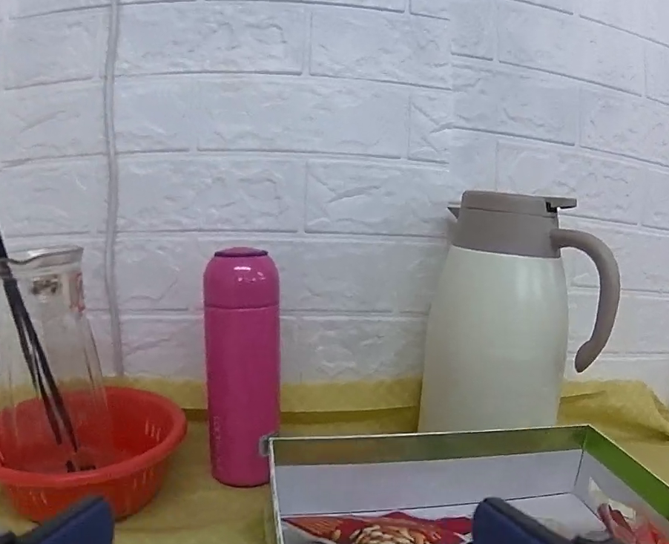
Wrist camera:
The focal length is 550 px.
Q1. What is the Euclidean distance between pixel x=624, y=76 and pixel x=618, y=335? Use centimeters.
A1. 29.5

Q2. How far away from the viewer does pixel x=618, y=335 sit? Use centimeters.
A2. 57.8

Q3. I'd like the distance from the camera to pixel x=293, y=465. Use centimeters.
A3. 38.7

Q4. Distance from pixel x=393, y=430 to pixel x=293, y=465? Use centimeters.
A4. 16.5

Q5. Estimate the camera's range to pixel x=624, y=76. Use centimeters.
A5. 53.3

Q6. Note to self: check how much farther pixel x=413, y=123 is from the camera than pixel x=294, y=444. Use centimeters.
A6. 12.2

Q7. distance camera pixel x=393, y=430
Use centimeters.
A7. 52.6

